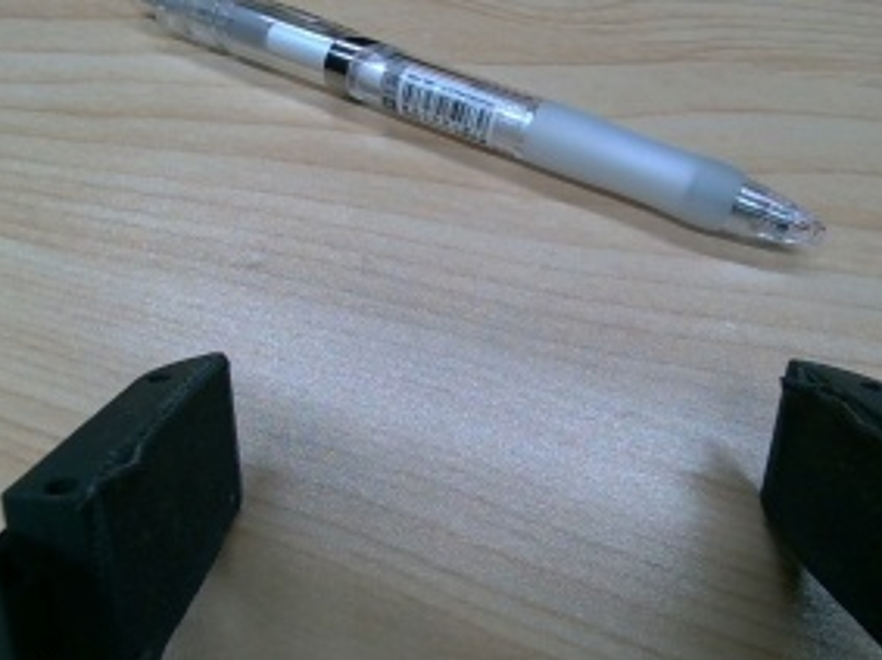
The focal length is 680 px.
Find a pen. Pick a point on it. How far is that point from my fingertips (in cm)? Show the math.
Where the fingertips would meet: at (498, 412), depth ~ 11.2 cm
Pen: at (512, 122), depth ~ 12.5 cm
Forward = object depth - fingertip depth = 12.5 - 11.2 = 1.3 cm
Right of the fingertips ~ 0.4 cm
Down from the fingertips ~ -5.3 cm
Distance = sqrt(forward**2 + right**2 + down**2) = sqrt(1.3**2 + 0.4**2 + (-5.3)**2) = 5.5 cm
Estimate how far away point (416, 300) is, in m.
0.118
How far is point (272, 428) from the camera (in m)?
0.107
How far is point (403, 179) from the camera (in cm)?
13.0
